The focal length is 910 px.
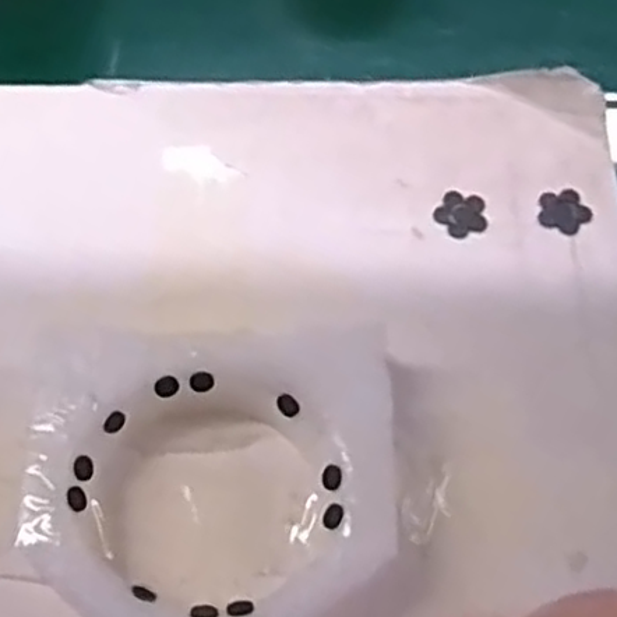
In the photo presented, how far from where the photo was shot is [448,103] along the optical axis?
1.658 feet

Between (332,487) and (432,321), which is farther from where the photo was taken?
(432,321)

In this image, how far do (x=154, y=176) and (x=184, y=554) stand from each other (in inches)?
7.94

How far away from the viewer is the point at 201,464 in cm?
39.0

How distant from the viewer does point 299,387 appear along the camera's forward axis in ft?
1.245

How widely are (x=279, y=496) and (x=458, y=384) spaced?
0.101 meters

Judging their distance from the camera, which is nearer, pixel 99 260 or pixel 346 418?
pixel 346 418

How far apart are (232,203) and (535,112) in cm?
17.4

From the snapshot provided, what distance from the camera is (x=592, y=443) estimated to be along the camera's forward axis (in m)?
0.414

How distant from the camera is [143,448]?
385 millimetres

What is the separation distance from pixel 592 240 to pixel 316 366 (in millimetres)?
175

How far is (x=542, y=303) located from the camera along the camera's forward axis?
1.478 feet

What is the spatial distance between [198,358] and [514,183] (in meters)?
0.204

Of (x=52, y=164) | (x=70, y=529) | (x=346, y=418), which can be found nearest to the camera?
(x=70, y=529)

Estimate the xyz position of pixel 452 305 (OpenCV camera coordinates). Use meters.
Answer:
(0.069, -0.001, 0.445)

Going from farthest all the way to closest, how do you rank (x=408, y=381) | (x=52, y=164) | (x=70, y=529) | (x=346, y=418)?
(x=52, y=164) > (x=408, y=381) > (x=346, y=418) > (x=70, y=529)

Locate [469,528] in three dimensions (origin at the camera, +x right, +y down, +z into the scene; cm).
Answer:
(6.9, 9.4, 38.7)

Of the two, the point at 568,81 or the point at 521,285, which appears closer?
the point at 521,285

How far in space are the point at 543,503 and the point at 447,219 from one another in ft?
0.500

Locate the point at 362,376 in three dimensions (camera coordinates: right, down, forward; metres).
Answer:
(0.022, 0.028, 0.379)

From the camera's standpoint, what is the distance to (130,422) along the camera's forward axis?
14.87 inches

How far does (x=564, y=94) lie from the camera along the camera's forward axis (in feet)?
1.673

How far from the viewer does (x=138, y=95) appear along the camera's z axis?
0.497m
